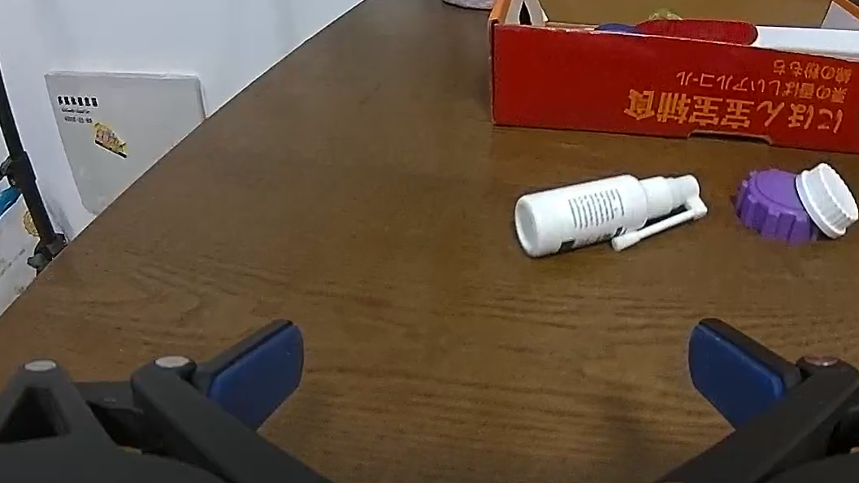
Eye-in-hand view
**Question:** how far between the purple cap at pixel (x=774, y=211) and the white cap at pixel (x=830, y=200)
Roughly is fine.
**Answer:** roughly 3cm

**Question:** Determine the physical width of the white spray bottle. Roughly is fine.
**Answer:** roughly 3cm

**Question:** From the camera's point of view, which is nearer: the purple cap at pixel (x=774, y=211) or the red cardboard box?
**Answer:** the purple cap

